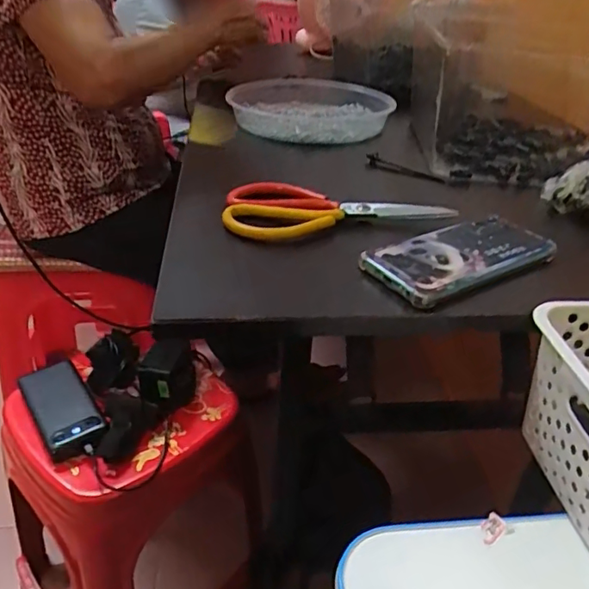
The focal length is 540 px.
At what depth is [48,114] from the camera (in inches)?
33.97

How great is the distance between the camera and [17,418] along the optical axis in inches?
27.49

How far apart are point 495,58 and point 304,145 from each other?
0.65 meters

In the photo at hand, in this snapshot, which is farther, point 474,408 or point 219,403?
point 219,403

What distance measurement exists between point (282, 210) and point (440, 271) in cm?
16.5

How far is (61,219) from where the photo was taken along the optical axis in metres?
0.89

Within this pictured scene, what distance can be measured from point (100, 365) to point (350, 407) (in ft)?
1.18

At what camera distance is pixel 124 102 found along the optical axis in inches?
36.56

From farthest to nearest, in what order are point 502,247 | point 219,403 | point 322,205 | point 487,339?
1. point 219,403
2. point 487,339
3. point 322,205
4. point 502,247

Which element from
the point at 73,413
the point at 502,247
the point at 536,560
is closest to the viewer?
the point at 536,560

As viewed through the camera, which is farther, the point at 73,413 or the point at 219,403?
the point at 219,403

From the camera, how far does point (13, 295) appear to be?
1.07m

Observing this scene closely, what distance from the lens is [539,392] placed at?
15.85 inches

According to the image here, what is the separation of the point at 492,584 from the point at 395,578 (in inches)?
2.40

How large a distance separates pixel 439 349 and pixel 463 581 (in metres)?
0.30

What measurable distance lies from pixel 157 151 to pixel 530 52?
806 millimetres

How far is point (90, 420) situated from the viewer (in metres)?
0.67

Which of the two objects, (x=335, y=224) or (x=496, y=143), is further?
(x=496, y=143)

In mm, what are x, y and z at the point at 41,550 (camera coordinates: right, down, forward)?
(-469, 476, 1007)

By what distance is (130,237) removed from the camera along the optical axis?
0.94m

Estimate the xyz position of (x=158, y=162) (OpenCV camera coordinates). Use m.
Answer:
(-0.256, -0.249, 1.022)

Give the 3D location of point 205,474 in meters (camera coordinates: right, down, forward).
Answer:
(-0.108, 0.219, 0.658)

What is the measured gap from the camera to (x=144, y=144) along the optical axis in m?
0.98
